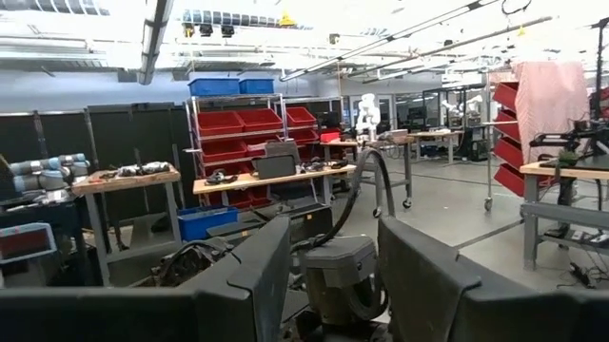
<question>I need the actual distance from the spot at (99,204) to the spot at (299,222), not the on-screen one. Use feet. Return JSON.</question>
<answer>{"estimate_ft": 5.3}</answer>
<question>Ranking the spot at (475,155) and the spot at (430,224) by distance from the camera, which comes out farther? Return JSON.</question>
<answer>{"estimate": "spot at (475,155)"}</answer>
<question>Okay, the spot at (99,204) versus the spot at (504,243): which one's closer to the camera? Return JSON.</question>
<answer>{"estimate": "spot at (99,204)"}</answer>
<question>Tell me the distance from the viewpoint to the spot at (179,229). Use feet. Return JSON.</question>
<answer>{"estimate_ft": 9.1}</answer>
<question>What's the depth to the spot at (335,52) in feet? Return JSON.</question>
<answer>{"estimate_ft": 17.7}</answer>
<question>Find the depth of the spot at (299,222). Use feet. Return JSON.</question>
<answer>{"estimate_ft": 8.8}</answer>
